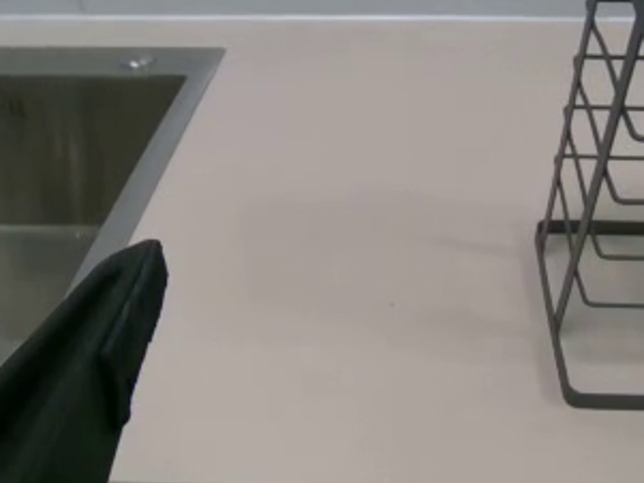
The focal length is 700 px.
The camera sees the spot at <439, 16> at a depth of 0.764 m.
From the lens, the spot at <439, 246> is about 0.453 m away.
From the lens, the spot at <578, 394> is about 0.341 m away.
The spot at <362, 165> has a depth from the camera of 0.537 m.
The camera sees the spot at <565, 229> at a depth of 0.449 m.
The nearer to the camera, of the spot at <330, 116> and the spot at <531, 364>, is the spot at <531, 364>.
